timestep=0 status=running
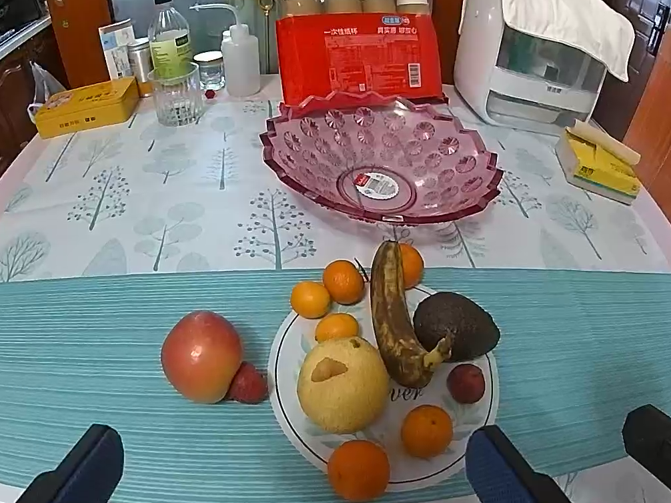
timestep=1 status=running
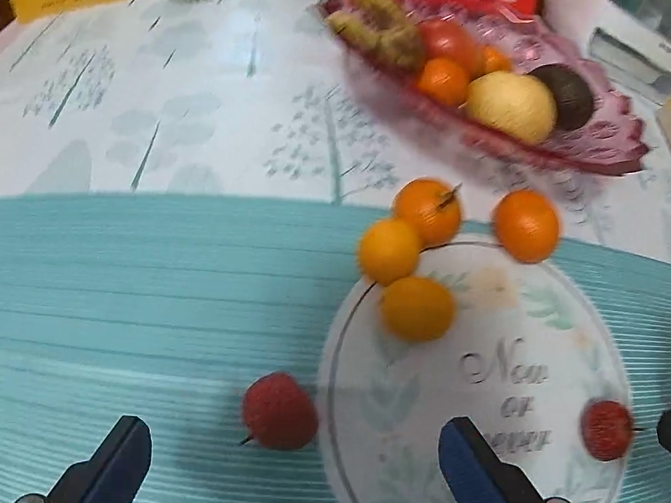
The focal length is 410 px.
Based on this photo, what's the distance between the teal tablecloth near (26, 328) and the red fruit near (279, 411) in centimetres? 15.1
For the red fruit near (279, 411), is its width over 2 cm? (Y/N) Y
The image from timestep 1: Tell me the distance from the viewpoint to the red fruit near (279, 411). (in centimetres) 15.8
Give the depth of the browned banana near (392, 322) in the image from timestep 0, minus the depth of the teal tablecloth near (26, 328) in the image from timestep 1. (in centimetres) 13.7
